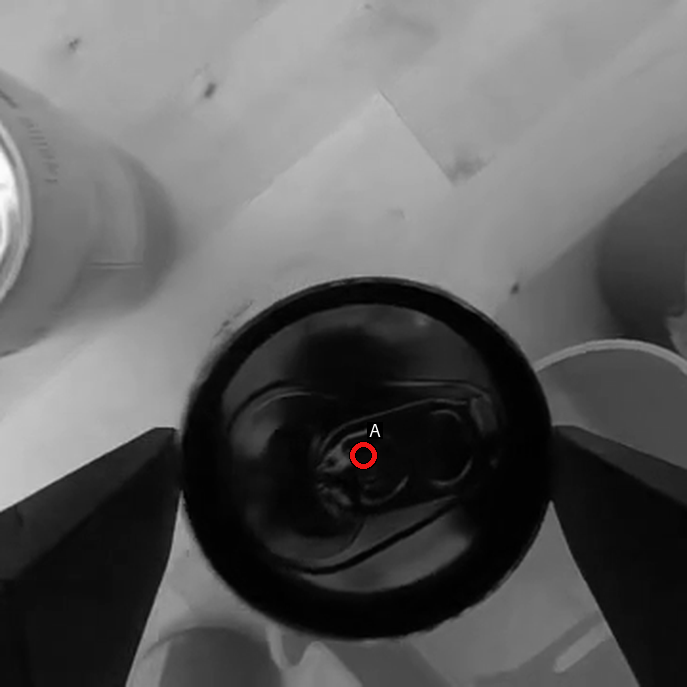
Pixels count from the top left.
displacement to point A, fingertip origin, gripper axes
Left: 3 mm, up: 9 mm, back: 16 mm
